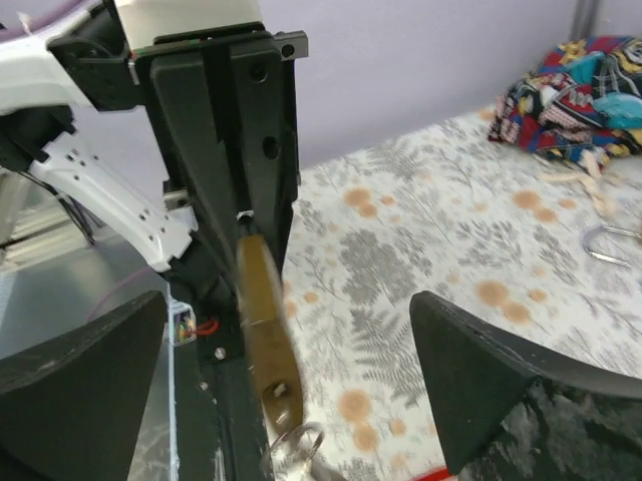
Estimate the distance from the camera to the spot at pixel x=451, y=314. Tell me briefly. About 0.117 meters from the camera.
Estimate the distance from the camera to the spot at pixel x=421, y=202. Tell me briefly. About 0.727 meters from the camera.
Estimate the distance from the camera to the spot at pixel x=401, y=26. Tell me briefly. About 0.748 meters from the camera.
